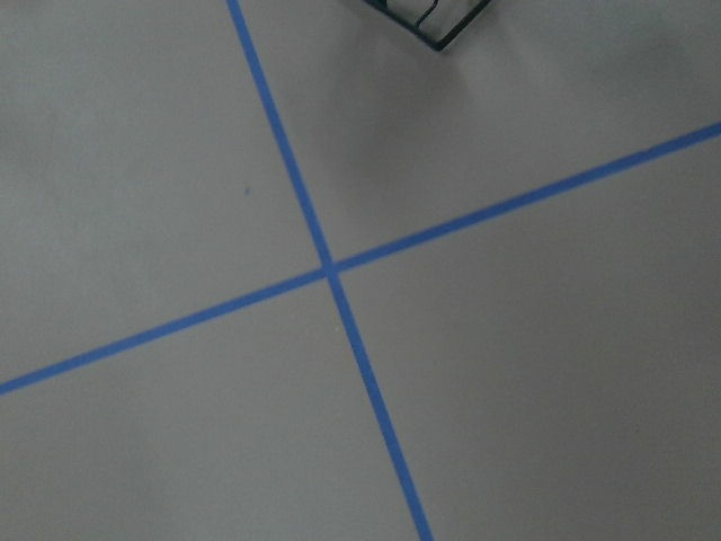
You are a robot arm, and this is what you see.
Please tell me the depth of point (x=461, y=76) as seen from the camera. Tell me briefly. The picture puts point (x=461, y=76) at a depth of 43.8 centimeters.
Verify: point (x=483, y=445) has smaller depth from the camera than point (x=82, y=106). yes
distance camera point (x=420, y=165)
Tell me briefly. The depth at point (x=420, y=165) is 43.6 centimeters.
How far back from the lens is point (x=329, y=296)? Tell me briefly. The picture puts point (x=329, y=296) at a depth of 43.8 centimeters.
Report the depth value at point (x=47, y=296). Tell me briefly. The picture puts point (x=47, y=296) at a depth of 47.3 centimeters.
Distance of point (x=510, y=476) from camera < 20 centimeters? no
